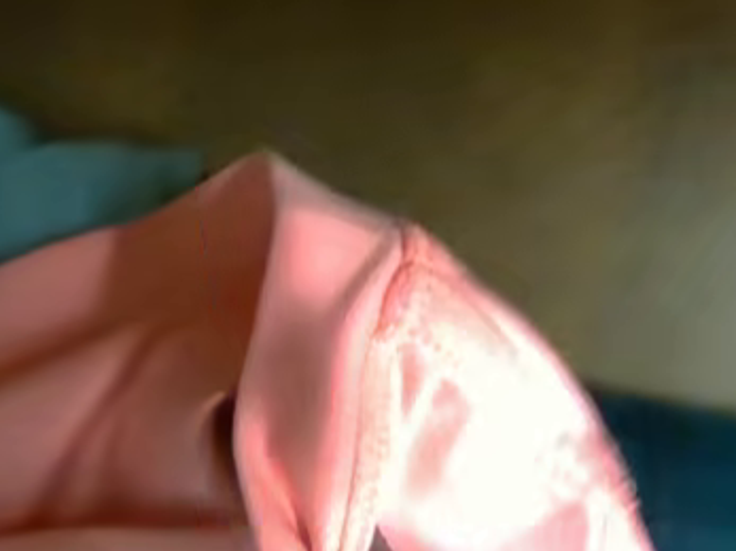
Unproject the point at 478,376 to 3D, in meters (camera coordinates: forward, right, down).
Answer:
(0.105, 0.016, 0.015)

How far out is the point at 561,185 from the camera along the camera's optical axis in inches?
5.02

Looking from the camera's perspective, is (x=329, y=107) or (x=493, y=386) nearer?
(x=493, y=386)

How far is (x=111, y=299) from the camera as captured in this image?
12.2 centimetres

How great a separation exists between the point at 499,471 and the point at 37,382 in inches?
3.08

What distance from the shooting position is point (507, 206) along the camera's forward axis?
13.0 cm

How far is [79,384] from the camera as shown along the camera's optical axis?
0.374 ft

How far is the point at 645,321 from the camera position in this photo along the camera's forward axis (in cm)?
12.5

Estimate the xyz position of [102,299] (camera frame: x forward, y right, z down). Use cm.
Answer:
(12.2, -4.8, 0.4)

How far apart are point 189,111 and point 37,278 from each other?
1.83 inches

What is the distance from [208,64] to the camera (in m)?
0.14

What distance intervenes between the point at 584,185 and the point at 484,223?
0.061 ft

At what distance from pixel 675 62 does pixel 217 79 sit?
0.09m

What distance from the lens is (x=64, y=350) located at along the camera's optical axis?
11.8 centimetres

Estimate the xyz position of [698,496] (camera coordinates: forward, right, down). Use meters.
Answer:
(0.116, 0.055, 0.037)

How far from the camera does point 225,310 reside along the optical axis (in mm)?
116

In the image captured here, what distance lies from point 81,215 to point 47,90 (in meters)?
0.04

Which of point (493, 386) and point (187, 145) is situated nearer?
point (493, 386)

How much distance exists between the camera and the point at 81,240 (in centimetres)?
12.6

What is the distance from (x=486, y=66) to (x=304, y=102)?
3.6 cm
